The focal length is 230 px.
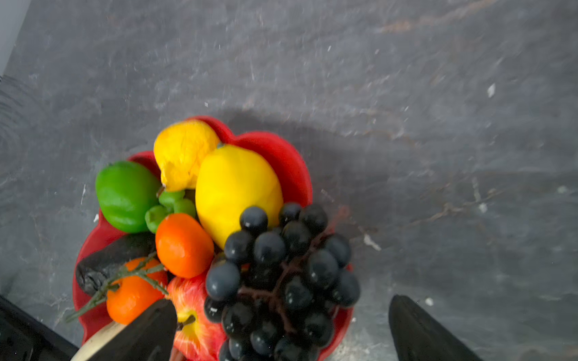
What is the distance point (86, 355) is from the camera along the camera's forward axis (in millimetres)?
164

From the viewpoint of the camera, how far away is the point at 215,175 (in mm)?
155

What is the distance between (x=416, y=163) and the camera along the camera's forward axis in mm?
195

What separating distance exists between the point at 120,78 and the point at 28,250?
265mm

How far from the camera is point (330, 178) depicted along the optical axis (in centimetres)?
21.3

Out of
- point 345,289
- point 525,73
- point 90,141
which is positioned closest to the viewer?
point 345,289

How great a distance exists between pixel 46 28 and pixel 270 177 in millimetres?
560

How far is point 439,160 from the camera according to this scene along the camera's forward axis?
191 millimetres

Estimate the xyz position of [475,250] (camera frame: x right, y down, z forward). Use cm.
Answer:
(13.8, 4.8, 17.4)

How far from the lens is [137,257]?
192 mm

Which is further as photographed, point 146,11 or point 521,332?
point 146,11

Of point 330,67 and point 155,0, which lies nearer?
point 330,67

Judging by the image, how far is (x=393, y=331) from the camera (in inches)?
3.79

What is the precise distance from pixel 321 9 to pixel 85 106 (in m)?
0.360

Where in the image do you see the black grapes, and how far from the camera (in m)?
[281, 282], 0.126 m

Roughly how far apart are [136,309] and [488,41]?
0.337 m

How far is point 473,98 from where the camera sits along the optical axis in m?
0.192

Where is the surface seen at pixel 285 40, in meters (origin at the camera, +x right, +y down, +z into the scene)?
(-0.004, -0.146, 0.253)
